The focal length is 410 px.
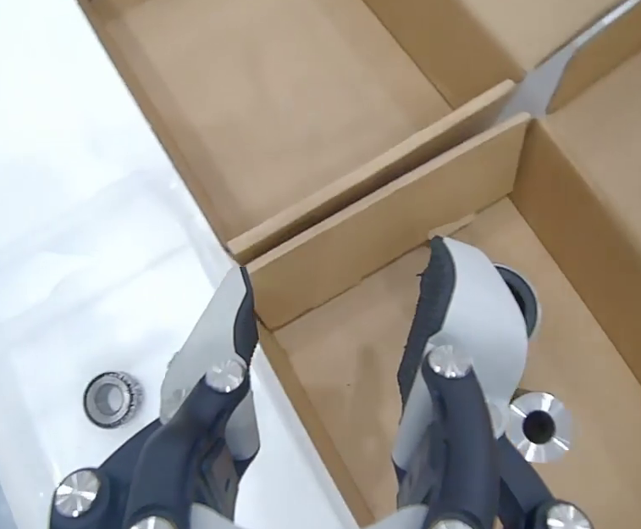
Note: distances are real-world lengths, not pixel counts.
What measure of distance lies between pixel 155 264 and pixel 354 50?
0.23 meters

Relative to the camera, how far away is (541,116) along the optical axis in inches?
9.16

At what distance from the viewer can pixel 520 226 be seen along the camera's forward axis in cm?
28.4

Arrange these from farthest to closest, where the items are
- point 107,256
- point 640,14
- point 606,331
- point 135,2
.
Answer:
point 135,2, point 107,256, point 606,331, point 640,14

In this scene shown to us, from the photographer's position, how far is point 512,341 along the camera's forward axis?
0.09 m

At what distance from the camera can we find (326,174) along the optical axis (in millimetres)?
305

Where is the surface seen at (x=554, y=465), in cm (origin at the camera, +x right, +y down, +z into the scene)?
(15.0, 13.0, 25.1)

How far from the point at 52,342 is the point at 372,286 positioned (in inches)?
9.35

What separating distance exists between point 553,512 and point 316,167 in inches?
10.64

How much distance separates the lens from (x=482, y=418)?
74 mm

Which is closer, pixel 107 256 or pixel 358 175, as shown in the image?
pixel 358 175

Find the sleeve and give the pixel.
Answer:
(527,294)

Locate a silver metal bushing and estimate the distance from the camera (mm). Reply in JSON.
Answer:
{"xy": [541, 427], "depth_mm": 215}

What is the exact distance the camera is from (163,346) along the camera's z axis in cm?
28.9

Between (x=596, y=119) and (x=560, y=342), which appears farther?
(x=560, y=342)

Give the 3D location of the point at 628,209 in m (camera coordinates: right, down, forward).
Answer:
(0.166, -0.030, 0.211)

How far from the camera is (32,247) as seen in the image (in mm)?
215

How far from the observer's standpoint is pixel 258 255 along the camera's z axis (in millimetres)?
236

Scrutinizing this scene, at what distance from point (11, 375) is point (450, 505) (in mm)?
341
